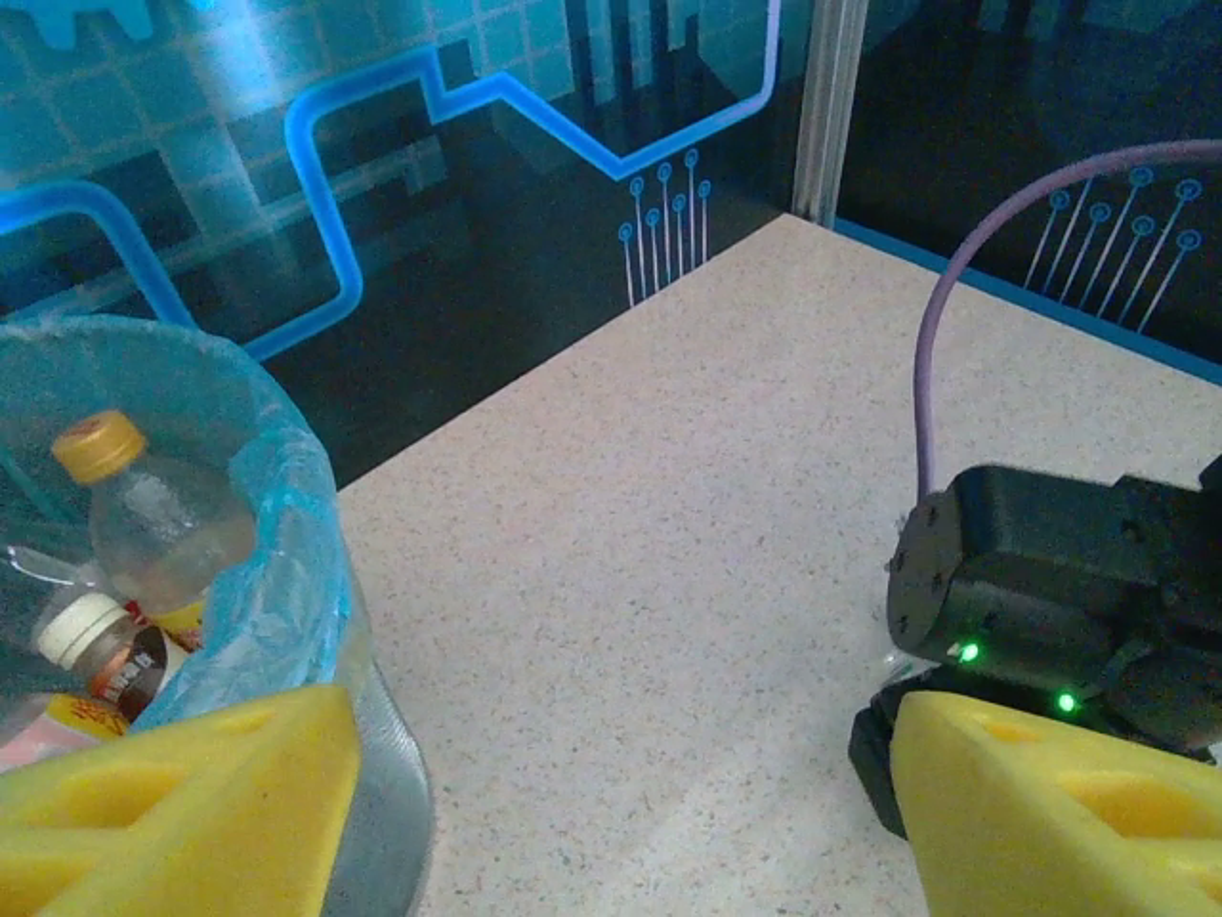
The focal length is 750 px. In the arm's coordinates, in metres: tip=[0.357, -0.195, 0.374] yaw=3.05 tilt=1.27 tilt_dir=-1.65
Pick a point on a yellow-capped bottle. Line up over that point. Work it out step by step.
Yellow-capped bottle: at (161, 532)
Going straight down, the gripper lands: below the image
Error right in the image ≈ -0.214 m
Error up in the image ≈ 0.165 m
Image right, in the arm's axes = (cos(yaw), sin(yaw)) = (cos(3.05), sin(3.05)) = (-0.996, 0.091)
Image up, in the arm's axes = (-sin(yaw), cos(yaw)) = (-0.091, -0.996)
Move = error right × image right + error up × image up = -0.214 × (-0.996, 0.091) + 0.165 × (-0.091, -0.996) = (0.198, -0.184) m
New position = tip + move = (0.357, -0.195) + (0.198, -0.184) = (0.555, -0.379) m
Distance to move = √(0.198² + (-0.184)²) = 0.270 m
Lined up before moving (within 0.02 m)? 0.270 ≥ 0.02, so no
